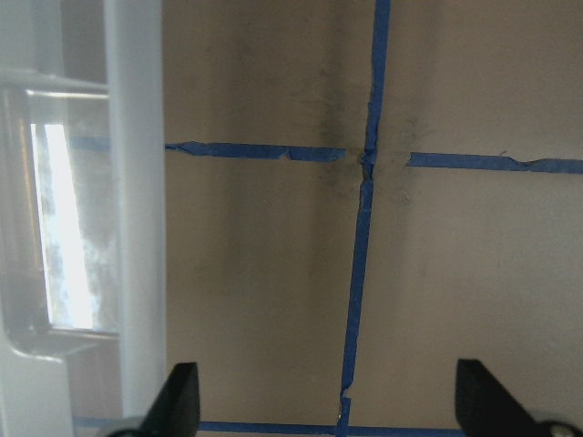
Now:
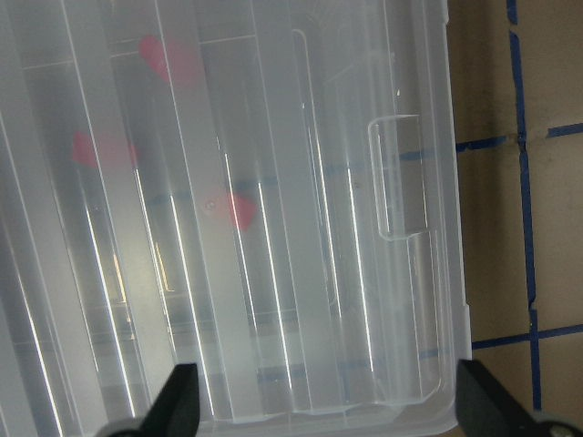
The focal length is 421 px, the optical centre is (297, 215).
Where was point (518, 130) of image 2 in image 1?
[366, 145]
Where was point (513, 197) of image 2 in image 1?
[342, 242]
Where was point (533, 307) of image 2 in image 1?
[346, 395]
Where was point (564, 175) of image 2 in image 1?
[422, 226]
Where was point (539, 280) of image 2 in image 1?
[361, 363]
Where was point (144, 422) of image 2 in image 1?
on the gripper
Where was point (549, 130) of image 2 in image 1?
[413, 155]
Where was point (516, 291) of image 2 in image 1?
[327, 372]
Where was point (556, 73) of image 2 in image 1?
[439, 67]
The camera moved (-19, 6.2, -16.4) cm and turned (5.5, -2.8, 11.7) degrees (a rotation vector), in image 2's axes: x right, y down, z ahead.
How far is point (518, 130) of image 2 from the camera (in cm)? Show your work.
Match in image 1: (366, 145)
Lens distortion: small
Corrected for the turn = (366, 145) rotated by (-5.5, 2.8, -11.7) degrees = (375, 171)
Disparity in x = 375 − 518 = -143 px
Pixels from centre = 375 − 297 = 78 px
Depth = (focal length × move right − pixels from centre × move ahead) ÷ disparity = (421 × (-19) − 78 × (-16.4)) ÷ (-143) = (-7999 − (-1279.2)) ÷ (-143) = -6719.8 ÷ (-143) = 47.0 cm
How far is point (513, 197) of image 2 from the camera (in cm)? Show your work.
Match in image 1: (342, 242)
Lens distortion: small
Corrected for the turn = (342, 242) rotated by (-5.5, 2.8, -11.7) degrees = (372, 271)
Disparity in x = 372 − 513 = -141 px
Pixels from centre = 372 − 297 = 75 px
Depth = (focal length × move right − pixels from centre × move ahead) ÷ disparity = (421 × (-19) − 75 × (-16.4)) ÷ (-141) = (-7999 − (-1230)) ÷ (-141) = -6769 ÷ (-141) = 48.0 cm
